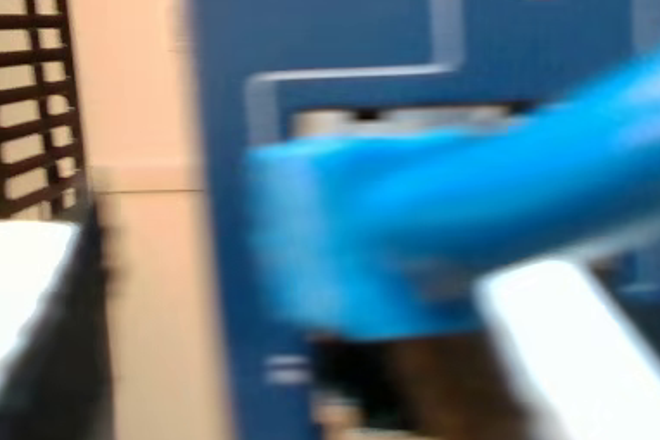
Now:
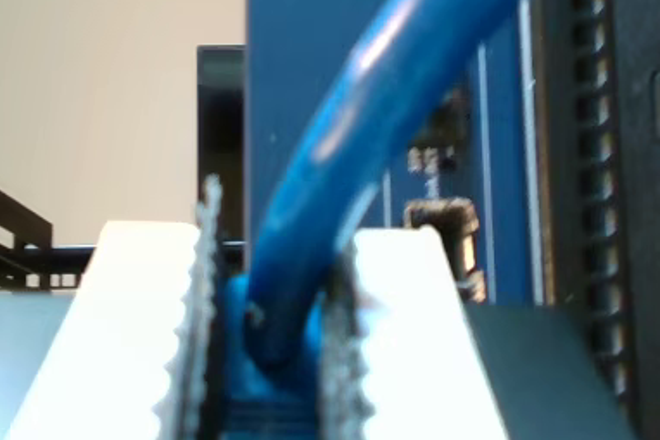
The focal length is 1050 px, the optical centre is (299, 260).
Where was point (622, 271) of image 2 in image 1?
out of view
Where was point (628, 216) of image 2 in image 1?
out of view
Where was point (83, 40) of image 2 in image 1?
out of view
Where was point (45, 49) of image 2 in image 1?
out of view
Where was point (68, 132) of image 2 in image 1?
out of view
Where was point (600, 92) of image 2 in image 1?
out of view
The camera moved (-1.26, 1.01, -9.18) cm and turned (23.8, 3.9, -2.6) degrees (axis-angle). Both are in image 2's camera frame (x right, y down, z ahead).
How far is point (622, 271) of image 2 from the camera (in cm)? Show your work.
In image 1: out of view, so can't triangulate
Estimated depth ≈ 17.1 cm
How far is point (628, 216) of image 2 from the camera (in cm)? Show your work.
In image 1: out of view, so can't triangulate
Estimated depth ≈ 17.3 cm
